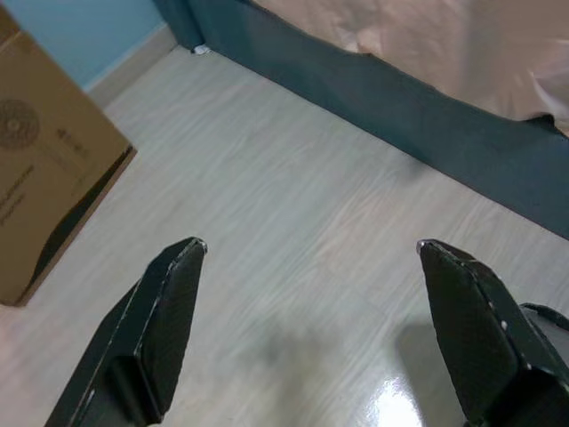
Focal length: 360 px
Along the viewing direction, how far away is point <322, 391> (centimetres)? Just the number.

56.2

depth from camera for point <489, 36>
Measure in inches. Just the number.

16.3

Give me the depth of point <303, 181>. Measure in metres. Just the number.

0.776

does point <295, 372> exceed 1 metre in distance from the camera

no

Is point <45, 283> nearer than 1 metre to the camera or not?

yes

